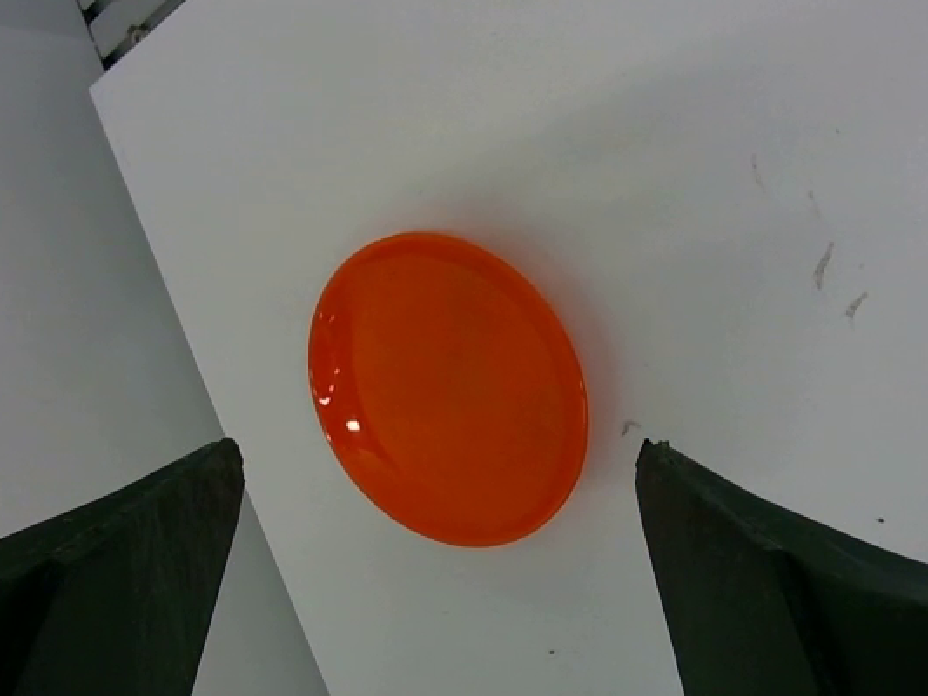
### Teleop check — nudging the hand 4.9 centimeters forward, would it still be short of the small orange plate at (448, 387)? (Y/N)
Y.

